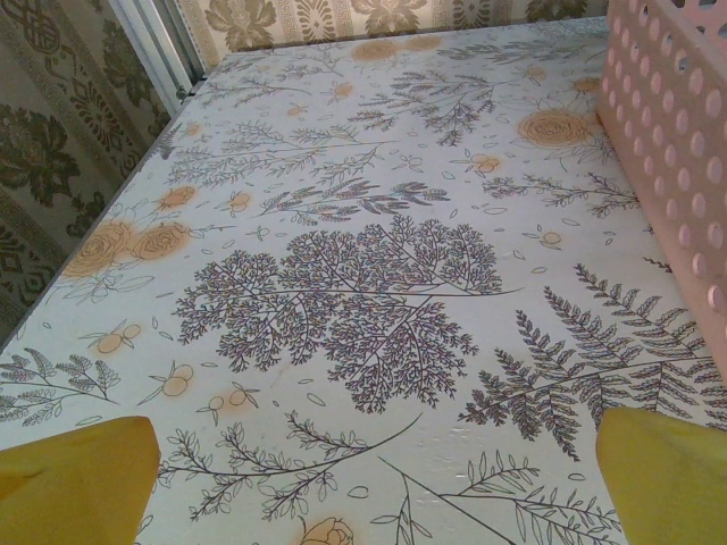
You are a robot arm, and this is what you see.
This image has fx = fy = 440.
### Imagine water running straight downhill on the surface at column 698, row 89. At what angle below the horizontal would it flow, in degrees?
86°

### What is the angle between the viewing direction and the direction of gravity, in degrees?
42°

